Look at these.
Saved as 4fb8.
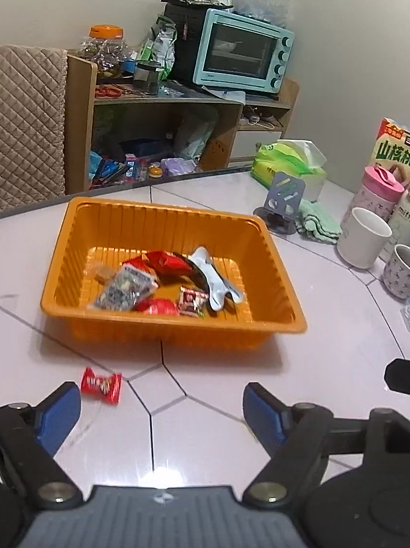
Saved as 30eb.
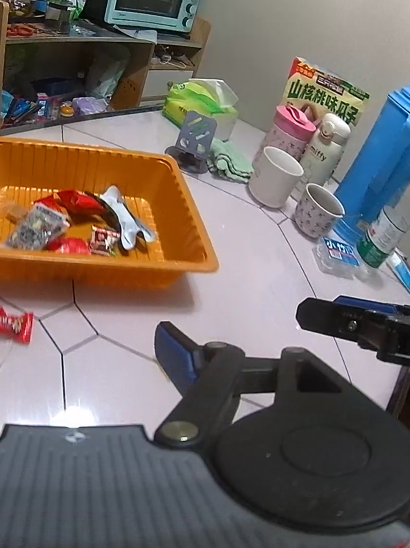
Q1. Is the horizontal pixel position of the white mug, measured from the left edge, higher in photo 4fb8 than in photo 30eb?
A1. yes

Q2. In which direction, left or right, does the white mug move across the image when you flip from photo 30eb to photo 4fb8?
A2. right

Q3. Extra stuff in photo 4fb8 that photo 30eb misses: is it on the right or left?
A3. left

